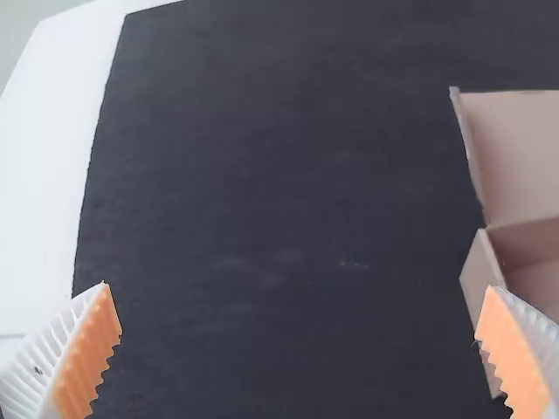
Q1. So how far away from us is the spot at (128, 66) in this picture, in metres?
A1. About 0.685 metres.

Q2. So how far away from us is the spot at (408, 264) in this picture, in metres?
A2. About 0.457 metres.

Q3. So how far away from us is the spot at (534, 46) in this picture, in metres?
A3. About 0.664 metres.

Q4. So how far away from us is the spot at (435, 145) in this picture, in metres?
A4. About 0.544 metres.

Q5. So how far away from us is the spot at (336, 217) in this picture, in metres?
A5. About 0.493 metres.

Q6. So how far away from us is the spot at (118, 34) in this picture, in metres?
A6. About 0.759 metres.

